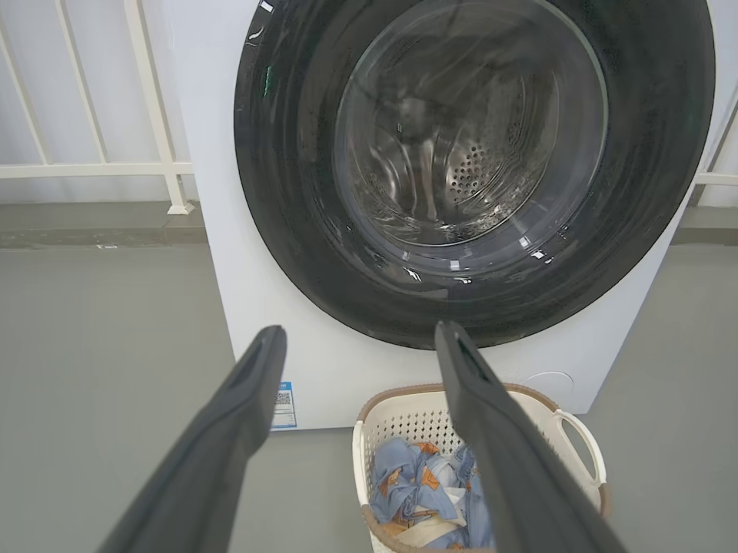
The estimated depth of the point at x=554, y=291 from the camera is 45 cm.
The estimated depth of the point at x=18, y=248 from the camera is 115 cm.
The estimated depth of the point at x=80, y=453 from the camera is 58 cm.
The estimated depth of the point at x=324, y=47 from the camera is 32 cm.
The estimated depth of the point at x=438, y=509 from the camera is 46 cm.
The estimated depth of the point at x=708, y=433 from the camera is 63 cm.
